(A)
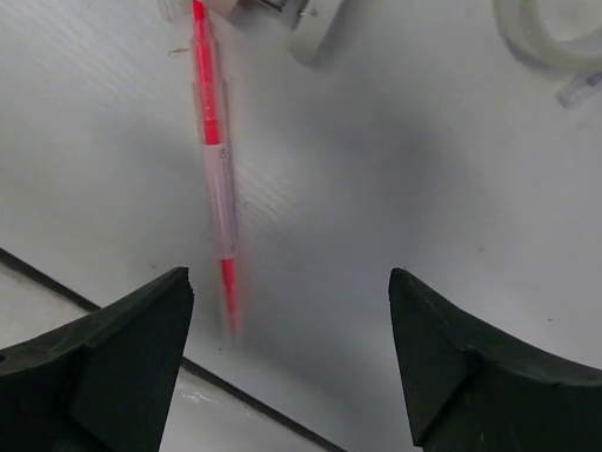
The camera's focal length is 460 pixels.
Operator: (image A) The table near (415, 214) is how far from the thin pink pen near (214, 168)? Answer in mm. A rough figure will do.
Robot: 83
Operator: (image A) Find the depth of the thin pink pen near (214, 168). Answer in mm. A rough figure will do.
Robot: 172
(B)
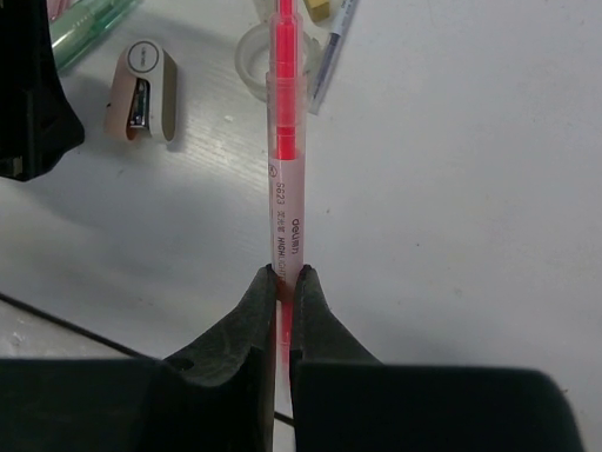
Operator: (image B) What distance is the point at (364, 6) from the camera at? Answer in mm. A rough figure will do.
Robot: 311
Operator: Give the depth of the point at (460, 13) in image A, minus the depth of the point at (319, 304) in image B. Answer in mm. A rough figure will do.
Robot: 40
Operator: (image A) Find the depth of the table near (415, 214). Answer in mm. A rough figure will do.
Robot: 189
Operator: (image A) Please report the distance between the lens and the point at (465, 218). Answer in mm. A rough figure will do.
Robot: 191
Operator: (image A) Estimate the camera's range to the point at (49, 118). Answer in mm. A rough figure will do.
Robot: 159
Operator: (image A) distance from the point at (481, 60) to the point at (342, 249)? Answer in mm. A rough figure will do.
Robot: 90
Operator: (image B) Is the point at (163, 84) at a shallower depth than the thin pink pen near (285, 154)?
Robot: nope
